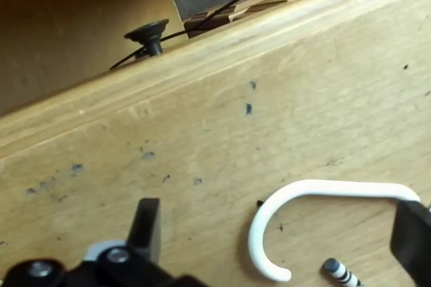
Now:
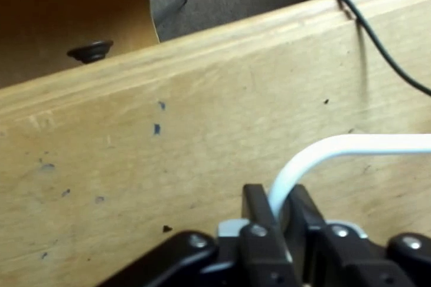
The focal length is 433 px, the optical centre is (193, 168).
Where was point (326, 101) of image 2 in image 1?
[405, 66]
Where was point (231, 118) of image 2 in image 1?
[318, 91]
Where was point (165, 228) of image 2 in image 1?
[258, 202]
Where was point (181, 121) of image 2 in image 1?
[271, 98]
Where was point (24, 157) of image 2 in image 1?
[126, 147]
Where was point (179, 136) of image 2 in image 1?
[270, 113]
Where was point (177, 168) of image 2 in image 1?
[268, 144]
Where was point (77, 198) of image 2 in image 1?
[176, 183]
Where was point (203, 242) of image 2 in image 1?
on the gripper
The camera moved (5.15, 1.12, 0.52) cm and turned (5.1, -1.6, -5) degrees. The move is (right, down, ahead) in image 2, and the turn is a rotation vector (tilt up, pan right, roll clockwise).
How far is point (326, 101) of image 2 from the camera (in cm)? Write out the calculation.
In image 1: (405, 66)
Lens distortion: small
Without the rotation = (405, 66) rotated by (-5.1, 1.6, 5) degrees = (423, 124)
Parallax in x = 423 - 326 = 97 px
Pixels from centre = 423 - 193 = 230 px
Depth = (focal length · move right - pixels from centre · move ahead) / parallax = (433 · 5.15 - 230 · 0.52) / 97 = (2229.95 - 119.6) / 97 = 2110.35 / 97 = 21.8 cm
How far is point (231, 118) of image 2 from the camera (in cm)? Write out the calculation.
In image 1: (318, 91)
Lens distortion: small
Without the rotation = (318, 91) rotated by (-5.1, 1.6, 5) degrees = (334, 141)
Parallax in x = 334 - 231 = 103 px
Pixels from centre = 334 - 193 = 141 px
Depth = (focal length · move right - pixels from centre · move ahead) / parallax = (433 · 5.15 - 141 · 0.52) / 103 = (2229.95 - 73.32) / 103 = 2156.63 / 103 = 20.9 cm
